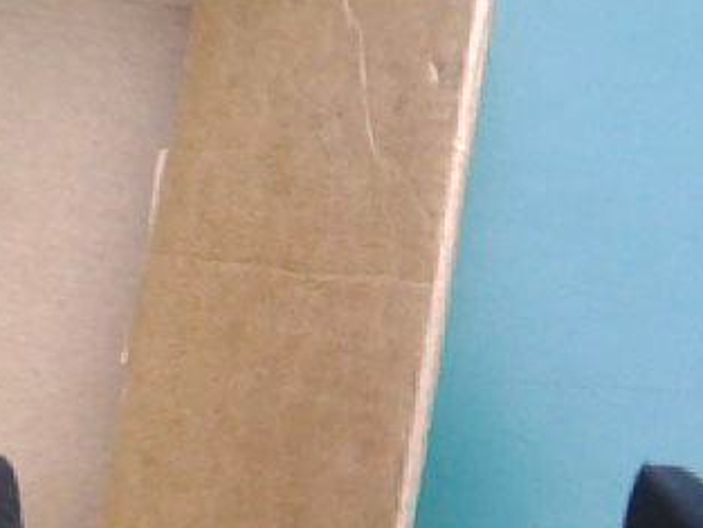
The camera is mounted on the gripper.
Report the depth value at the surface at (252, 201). 244 mm
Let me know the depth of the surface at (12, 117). 324 mm
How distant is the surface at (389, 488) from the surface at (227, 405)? 53 mm
